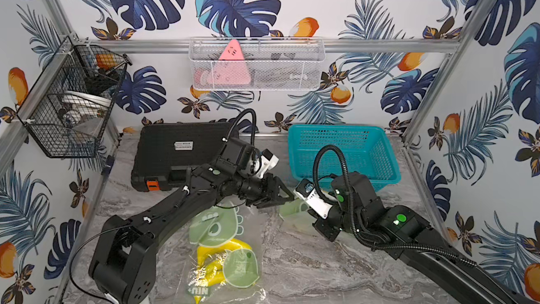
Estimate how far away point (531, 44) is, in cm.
72.3
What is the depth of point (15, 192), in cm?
73.8
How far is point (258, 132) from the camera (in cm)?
128.7
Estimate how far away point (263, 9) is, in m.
0.870
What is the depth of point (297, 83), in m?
0.931
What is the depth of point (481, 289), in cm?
43.8
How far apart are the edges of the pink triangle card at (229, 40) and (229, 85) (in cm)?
12.8
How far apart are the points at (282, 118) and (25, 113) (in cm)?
84.1
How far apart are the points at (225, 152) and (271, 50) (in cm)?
43.6
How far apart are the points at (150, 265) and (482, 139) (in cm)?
94.0
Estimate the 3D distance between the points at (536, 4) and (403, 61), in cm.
34.1
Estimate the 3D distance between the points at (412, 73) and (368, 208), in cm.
73.3
